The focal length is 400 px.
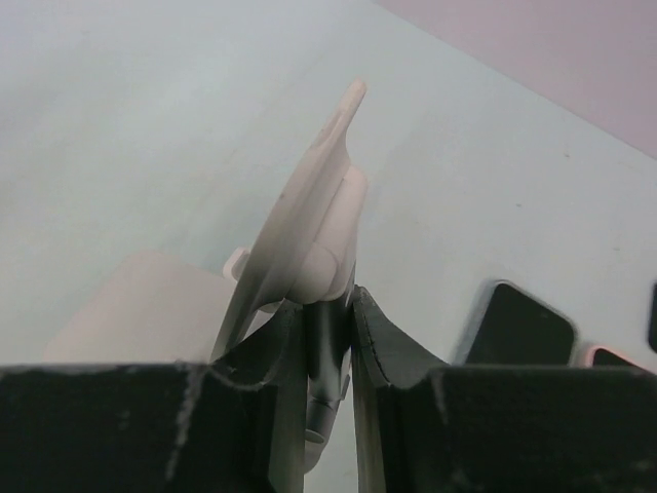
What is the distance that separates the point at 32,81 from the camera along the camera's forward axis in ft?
1.013

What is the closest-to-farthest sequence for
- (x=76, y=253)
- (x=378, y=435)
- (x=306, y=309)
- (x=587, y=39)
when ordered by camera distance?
(x=378, y=435)
(x=306, y=309)
(x=76, y=253)
(x=587, y=39)

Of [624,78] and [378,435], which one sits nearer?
[378,435]

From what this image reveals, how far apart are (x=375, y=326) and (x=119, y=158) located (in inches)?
10.66

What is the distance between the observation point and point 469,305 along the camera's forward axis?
301 millimetres

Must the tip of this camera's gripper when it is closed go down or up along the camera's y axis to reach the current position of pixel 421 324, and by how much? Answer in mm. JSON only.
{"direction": "down", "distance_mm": 36}

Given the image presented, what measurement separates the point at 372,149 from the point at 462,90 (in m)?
0.138

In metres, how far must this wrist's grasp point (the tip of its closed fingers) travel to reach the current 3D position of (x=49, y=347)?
0.184

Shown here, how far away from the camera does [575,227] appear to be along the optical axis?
35.9 centimetres

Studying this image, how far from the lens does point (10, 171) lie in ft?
0.897

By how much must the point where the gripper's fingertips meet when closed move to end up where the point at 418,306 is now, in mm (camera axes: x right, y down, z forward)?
(63, 24, 142)

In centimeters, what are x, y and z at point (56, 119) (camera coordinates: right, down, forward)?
(-20.8, -9.8, 29.9)

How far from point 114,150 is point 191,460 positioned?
12.51 inches

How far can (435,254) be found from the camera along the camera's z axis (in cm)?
31.5

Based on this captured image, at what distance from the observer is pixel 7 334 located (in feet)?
0.754

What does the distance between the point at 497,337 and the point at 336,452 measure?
0.452ft

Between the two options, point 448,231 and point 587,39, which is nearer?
point 448,231

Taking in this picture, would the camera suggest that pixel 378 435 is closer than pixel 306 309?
Yes

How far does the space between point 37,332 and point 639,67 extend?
0.521 metres

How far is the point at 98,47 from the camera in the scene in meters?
0.338

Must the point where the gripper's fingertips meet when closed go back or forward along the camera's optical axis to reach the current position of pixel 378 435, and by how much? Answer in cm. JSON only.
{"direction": "back", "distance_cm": 9.3}

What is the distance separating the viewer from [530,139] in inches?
15.69

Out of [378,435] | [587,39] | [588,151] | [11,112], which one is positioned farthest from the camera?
[588,151]

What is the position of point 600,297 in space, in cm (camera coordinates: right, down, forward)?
(22.2, 3.9, 33.0)

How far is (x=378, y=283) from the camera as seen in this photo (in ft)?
0.962

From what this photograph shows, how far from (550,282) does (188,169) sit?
0.302m

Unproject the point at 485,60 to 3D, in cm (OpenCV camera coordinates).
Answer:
(16.3, -20.4, 42.8)
